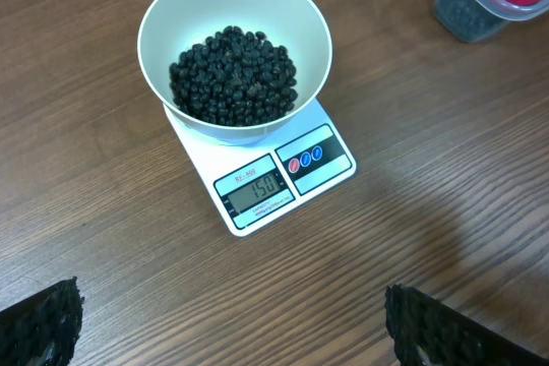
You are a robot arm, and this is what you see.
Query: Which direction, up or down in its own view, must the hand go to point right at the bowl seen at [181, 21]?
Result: up
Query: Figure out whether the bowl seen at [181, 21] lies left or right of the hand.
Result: left
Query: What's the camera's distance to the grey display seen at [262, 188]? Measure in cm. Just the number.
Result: 33.4
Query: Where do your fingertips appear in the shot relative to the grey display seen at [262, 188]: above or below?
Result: below
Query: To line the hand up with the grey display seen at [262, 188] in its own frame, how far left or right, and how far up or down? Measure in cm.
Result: right: 2.0 / down: 7.9
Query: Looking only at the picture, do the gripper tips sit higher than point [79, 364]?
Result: yes
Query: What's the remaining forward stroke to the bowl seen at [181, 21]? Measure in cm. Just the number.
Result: 28.8
